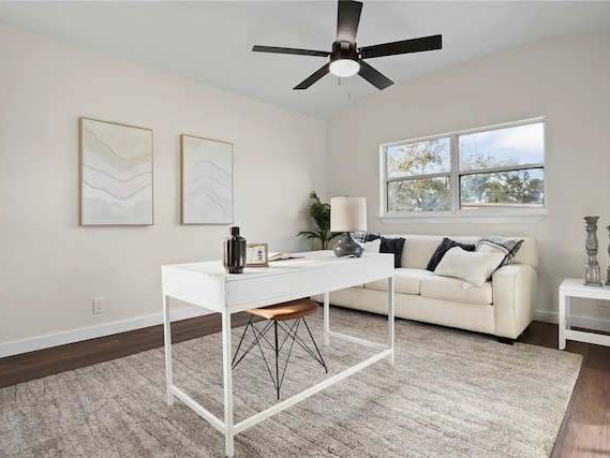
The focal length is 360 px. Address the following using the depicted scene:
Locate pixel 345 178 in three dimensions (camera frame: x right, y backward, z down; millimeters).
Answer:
(603, -5345, -752)

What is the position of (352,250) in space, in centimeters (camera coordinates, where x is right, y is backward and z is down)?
(31, -234, 14)

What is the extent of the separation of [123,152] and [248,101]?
1728 mm

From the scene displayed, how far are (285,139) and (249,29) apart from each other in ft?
5.91

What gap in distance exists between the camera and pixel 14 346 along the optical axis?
2.74 m

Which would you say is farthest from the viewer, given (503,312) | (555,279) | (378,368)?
(555,279)

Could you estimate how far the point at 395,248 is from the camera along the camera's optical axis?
13.7 feet

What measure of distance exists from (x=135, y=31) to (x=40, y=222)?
5.84 ft

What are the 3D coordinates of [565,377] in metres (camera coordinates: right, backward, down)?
(1.69, -2.36, 0.96)

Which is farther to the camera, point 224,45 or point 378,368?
point 224,45

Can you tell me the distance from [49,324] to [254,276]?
2371mm

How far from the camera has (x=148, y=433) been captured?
5.64 feet

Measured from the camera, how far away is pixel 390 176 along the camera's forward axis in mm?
4978

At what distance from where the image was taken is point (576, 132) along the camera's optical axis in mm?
3491

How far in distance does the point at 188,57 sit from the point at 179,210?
1.52m

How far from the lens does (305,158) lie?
5223 millimetres

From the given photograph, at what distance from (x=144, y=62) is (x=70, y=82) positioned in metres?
0.70

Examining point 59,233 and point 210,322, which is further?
point 210,322

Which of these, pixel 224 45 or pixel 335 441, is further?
pixel 224 45

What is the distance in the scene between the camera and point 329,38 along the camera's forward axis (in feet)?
11.4

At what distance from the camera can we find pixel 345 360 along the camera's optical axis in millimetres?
2618

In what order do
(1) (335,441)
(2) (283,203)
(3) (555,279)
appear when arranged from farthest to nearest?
(2) (283,203) → (3) (555,279) → (1) (335,441)

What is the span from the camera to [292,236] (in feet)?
16.4
